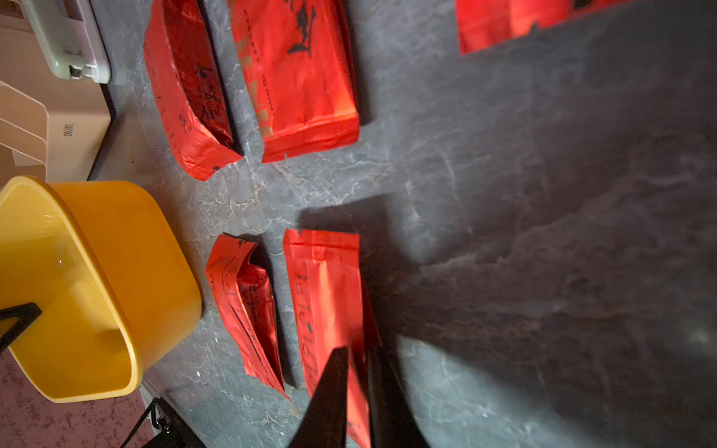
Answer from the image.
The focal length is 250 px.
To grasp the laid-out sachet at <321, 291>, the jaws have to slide left.
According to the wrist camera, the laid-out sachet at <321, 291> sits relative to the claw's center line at 0.6 in up.
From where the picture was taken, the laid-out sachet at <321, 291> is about 4.2 in away.
